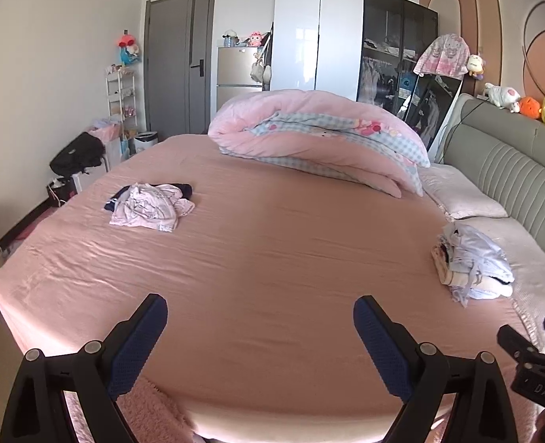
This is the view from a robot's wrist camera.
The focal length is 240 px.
(1) The spot at pixel (436,293) and the spot at pixel (228,55): which one is nearer to the camera?
Solution: the spot at pixel (436,293)
(2) How far back is the spot at pixel (351,195) relative to the spot at pixel (171,286), as seen by the camera, in cm?
Solution: about 42.7 centimeters
(3) Would the spot at pixel (246,195) be farther from the viewpoint than the spot at pixel (281,33)?
Solution: no
(4) Estimate the camera's range to the spot at pixel (328,78). I need it in cm.
Solution: about 176.4 centimeters
(5) From the spot at pixel (228,55), how far is the spot at pixel (436,293), in cm?
Solution: about 227.8 centimeters
(6) How far apart are the spot at pixel (328,78) and the spot at pixel (281,33) in real space, point to point, in cm?
Solution: about 56.0 centimeters
